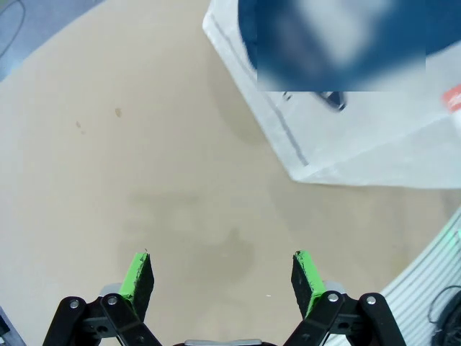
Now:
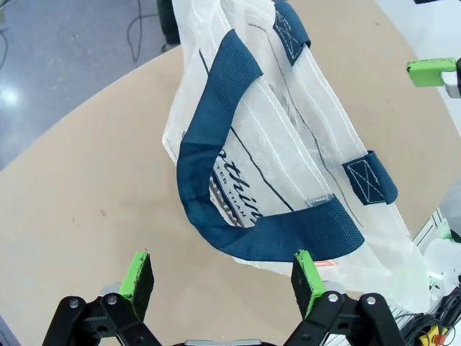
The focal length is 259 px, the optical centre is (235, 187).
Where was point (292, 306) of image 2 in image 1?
[355, 248]
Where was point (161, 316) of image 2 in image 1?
[182, 255]
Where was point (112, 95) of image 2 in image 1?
out of view
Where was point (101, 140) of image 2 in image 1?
[121, 33]
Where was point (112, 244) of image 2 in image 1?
[121, 152]
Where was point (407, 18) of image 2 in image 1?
out of view
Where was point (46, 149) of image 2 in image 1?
[55, 51]
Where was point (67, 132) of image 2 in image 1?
[82, 30]
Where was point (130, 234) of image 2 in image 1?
[148, 138]
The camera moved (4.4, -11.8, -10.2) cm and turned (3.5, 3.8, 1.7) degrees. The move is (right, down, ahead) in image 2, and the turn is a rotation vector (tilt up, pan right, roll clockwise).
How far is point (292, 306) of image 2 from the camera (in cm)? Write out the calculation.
Same point in image 1: (355, 248)
Lens distortion: too large to triangulate
Depth by eye ≈ 43.5 cm
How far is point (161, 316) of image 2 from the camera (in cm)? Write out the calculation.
Same point in image 1: (182, 255)
Lens distortion: too large to triangulate
Depth by eye ≈ 40.0 cm
